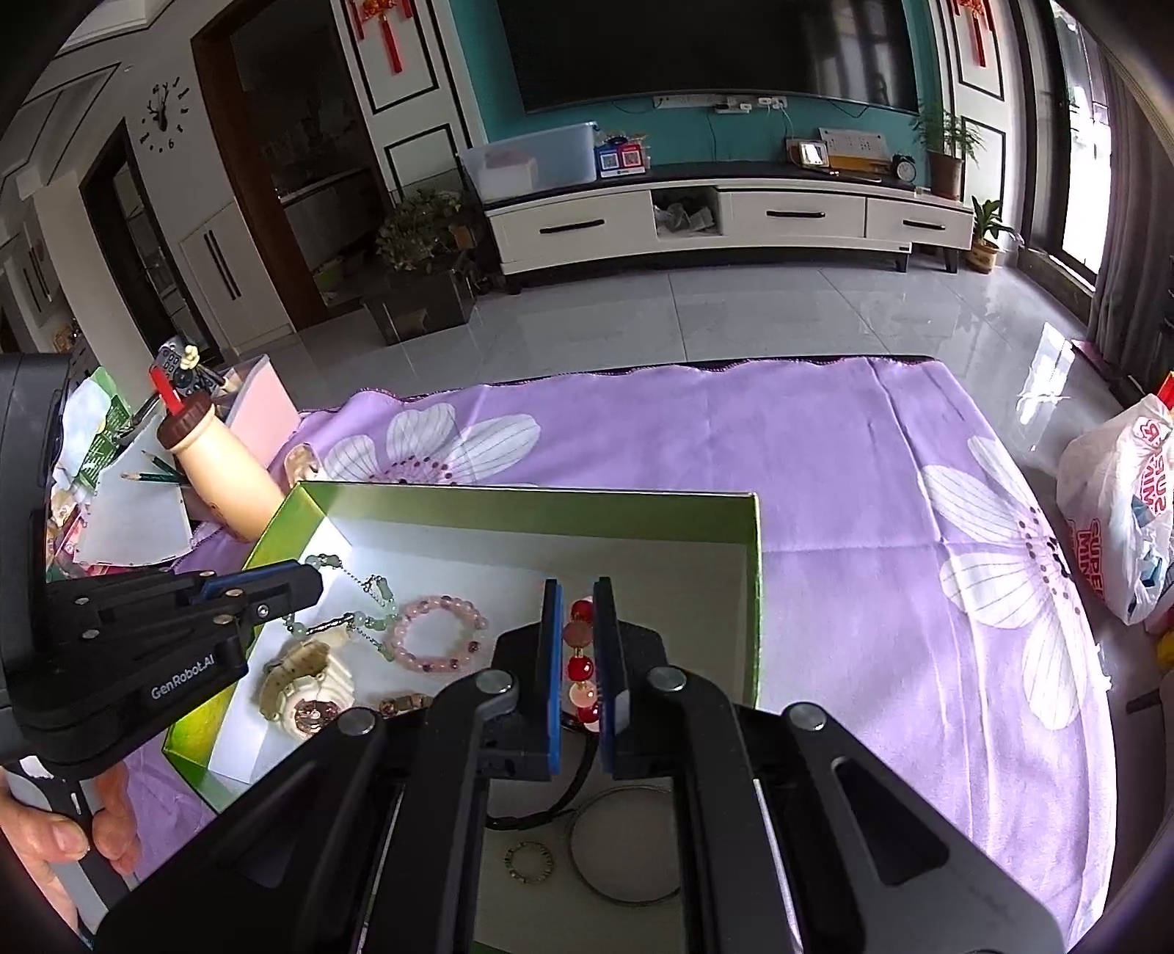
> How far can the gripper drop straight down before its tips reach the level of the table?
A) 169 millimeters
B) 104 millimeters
B) 104 millimeters
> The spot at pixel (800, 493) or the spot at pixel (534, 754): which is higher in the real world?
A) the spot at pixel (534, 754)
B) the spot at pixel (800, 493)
A) the spot at pixel (534, 754)
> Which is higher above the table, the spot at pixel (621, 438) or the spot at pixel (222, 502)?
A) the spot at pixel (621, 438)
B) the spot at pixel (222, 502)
B) the spot at pixel (222, 502)
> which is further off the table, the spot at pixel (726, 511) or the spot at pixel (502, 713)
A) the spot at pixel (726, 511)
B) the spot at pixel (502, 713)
B) the spot at pixel (502, 713)
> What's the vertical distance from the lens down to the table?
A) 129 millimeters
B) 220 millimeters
B) 220 millimeters
